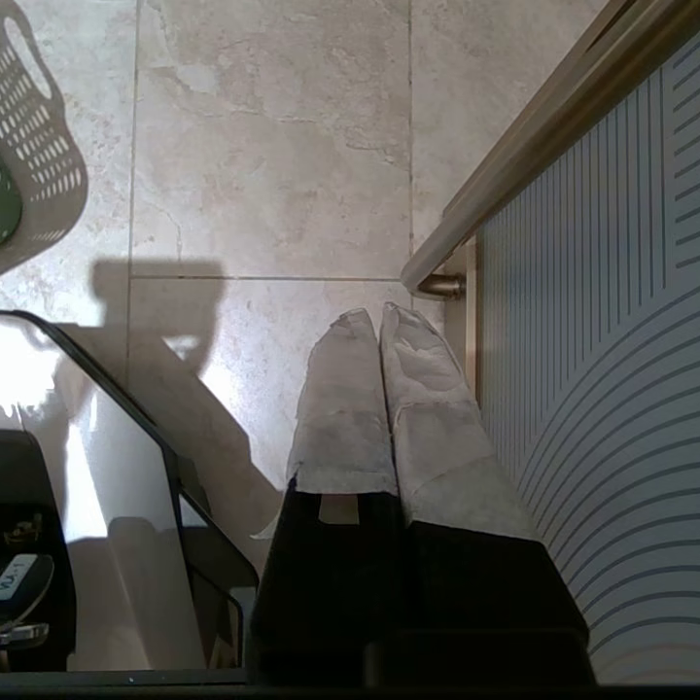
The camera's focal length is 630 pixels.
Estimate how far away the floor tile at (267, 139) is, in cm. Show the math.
Physical span ≈ 32.1 cm
Endpoints: (137, 139), (408, 139)
Span in pixels = 408 − 137 = 271 px
Depth = focal length × physical span / span in pixels = 630 × 32.1 / 271 = 74.6 cm
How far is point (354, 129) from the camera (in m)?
0.744
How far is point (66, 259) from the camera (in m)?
0.722
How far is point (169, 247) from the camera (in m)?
0.728
